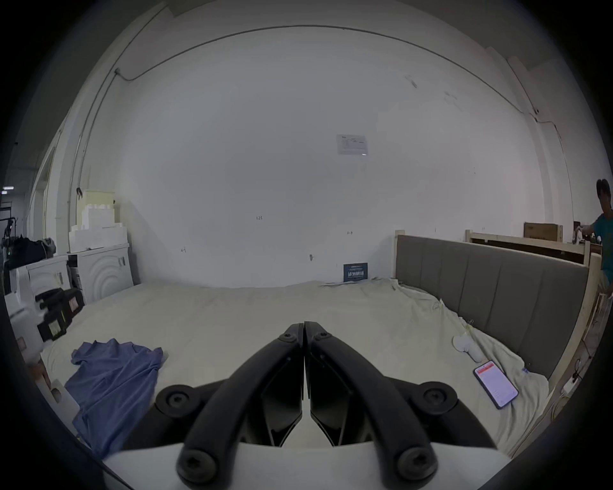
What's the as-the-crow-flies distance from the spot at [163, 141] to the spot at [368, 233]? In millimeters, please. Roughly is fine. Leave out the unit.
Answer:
1881
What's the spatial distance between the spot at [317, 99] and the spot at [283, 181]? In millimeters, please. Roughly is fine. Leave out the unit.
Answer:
729
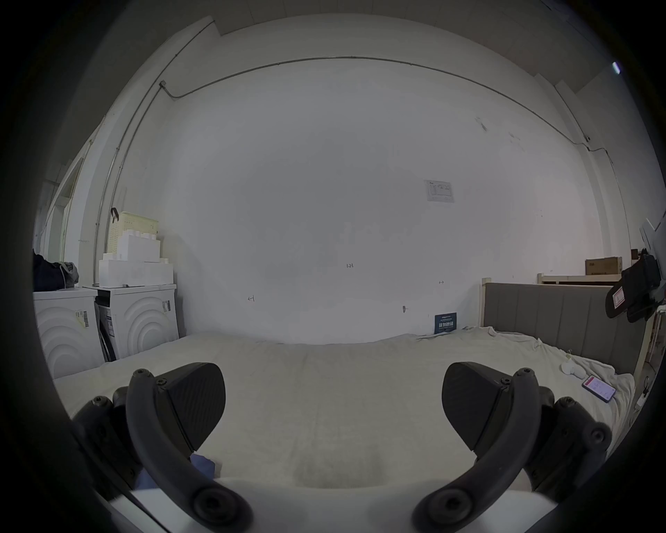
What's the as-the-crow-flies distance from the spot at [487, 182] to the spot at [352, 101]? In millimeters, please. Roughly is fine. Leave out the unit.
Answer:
1287
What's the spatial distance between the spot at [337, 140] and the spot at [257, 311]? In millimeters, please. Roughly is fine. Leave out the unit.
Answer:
1301
